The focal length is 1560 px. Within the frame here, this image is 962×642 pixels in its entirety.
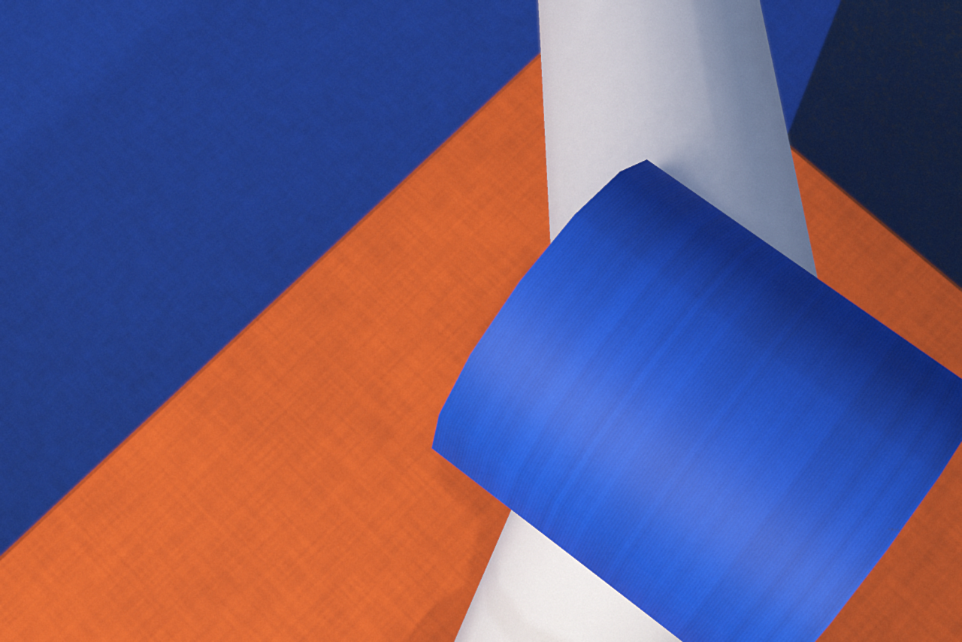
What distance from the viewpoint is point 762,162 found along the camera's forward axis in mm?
231

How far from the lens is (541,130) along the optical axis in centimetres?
55.6

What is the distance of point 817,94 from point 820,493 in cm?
89.2

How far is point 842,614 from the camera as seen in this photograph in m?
0.500

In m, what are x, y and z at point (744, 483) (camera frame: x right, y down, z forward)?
(0.033, 0.020, 0.193)

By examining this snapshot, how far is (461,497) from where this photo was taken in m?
0.515

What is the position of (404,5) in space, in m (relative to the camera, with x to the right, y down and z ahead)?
(-0.064, -0.262, 1.295)

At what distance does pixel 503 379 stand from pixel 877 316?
14.03 inches

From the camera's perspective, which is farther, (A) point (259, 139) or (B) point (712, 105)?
(A) point (259, 139)

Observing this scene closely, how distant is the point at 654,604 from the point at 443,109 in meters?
1.079

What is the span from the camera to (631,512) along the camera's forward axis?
0.199 meters

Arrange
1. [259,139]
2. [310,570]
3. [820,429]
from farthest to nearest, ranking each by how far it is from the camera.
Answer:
[259,139], [310,570], [820,429]

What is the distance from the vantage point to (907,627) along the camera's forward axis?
0.499m

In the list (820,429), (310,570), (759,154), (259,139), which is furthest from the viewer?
(259,139)

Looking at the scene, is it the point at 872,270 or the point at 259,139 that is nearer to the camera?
the point at 872,270

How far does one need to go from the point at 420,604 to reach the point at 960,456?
0.185m

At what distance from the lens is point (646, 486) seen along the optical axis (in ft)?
0.644

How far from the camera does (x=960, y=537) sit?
0.507m

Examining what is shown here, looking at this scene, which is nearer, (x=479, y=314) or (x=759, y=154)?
(x=759, y=154)

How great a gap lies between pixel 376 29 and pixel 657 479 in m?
1.128

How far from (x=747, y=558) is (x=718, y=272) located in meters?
0.037

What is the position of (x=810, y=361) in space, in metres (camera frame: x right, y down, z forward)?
(0.042, 0.005, 0.197)

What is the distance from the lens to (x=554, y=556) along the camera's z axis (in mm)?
232
